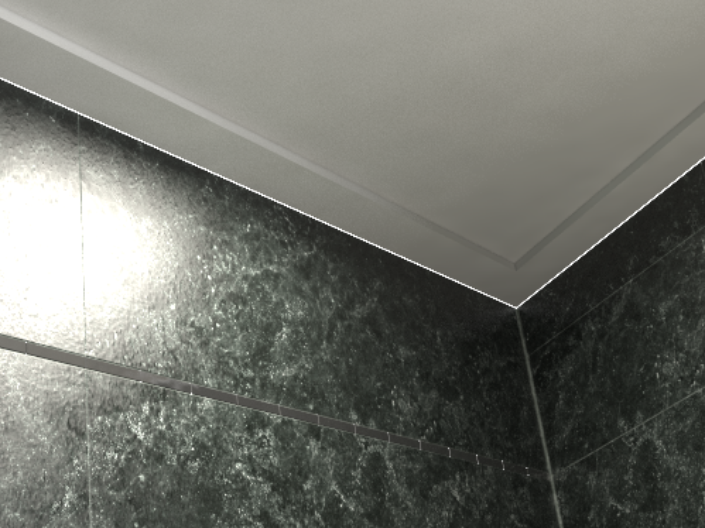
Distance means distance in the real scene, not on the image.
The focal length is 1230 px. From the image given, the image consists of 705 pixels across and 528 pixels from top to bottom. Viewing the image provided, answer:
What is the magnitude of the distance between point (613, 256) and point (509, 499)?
2.69ft

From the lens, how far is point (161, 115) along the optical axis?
9.68 ft

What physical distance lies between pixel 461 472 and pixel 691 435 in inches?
26.7

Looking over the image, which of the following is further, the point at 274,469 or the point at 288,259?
the point at 288,259

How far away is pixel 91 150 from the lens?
2.89m

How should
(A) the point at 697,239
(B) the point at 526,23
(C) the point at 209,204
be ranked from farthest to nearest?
(A) the point at 697,239, (C) the point at 209,204, (B) the point at 526,23

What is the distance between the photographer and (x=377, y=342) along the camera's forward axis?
354 cm

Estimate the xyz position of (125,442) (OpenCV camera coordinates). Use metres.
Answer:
(-0.46, 0.37, 2.65)

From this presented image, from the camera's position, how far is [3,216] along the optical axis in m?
2.61

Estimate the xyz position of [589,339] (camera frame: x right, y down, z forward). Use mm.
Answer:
(762, 244, 3927)

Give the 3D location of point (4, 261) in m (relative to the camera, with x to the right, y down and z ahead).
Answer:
(-0.69, -0.01, 2.57)

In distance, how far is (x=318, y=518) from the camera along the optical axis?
305cm

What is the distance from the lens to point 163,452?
272 centimetres

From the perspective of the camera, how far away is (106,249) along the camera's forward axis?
2.81 m

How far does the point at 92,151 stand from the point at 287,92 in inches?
18.4

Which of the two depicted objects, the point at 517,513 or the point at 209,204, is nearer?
the point at 209,204

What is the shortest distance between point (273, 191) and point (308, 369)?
1.60 ft

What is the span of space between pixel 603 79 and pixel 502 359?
50.9 inches

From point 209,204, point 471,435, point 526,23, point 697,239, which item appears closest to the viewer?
point 526,23

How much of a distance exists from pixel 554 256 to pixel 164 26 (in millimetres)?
1729

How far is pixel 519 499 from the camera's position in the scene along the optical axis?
3.85 m

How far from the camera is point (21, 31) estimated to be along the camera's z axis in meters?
2.61
